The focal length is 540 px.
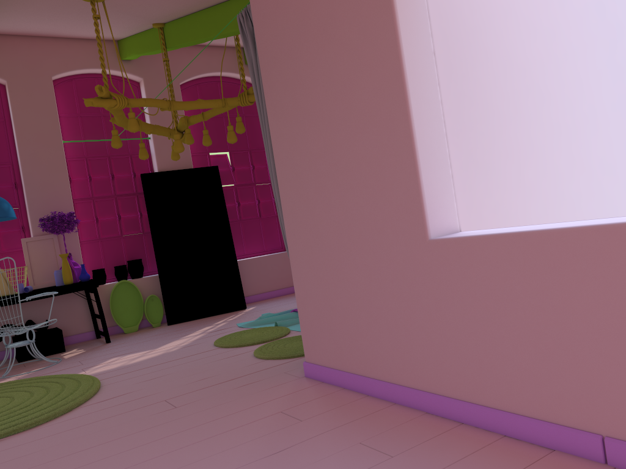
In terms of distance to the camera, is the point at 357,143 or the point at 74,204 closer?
the point at 357,143

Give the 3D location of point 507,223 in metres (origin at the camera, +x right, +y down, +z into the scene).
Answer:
(1.14, -0.10, 3.18)

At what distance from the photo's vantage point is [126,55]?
754 cm

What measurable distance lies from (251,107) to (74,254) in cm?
374

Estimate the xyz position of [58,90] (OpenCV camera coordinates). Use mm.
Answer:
(-3534, -2085, 7524)

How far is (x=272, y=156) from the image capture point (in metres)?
3.96

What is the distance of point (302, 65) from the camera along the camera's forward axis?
3.43 m

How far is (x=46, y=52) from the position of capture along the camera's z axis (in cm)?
727

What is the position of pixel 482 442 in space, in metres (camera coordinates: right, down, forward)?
(0.77, 0.91, 2.45)

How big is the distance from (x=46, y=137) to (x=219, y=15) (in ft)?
11.6

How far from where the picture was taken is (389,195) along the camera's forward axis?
115 inches

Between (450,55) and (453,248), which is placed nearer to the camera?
(453,248)

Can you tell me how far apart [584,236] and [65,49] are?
292 inches

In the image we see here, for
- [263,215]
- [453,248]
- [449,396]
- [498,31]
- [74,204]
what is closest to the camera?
[453,248]

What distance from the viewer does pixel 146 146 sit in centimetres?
814

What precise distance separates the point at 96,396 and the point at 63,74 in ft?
16.5

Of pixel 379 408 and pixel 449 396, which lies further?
pixel 379 408

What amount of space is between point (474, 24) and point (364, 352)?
204 cm

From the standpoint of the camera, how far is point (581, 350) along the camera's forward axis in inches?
83.6

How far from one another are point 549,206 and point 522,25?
45.0 inches

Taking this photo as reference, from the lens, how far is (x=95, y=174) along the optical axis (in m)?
7.72

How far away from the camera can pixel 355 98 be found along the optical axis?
3044 millimetres

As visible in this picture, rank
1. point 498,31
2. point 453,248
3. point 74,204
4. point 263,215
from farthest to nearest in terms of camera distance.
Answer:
point 263,215
point 74,204
point 498,31
point 453,248
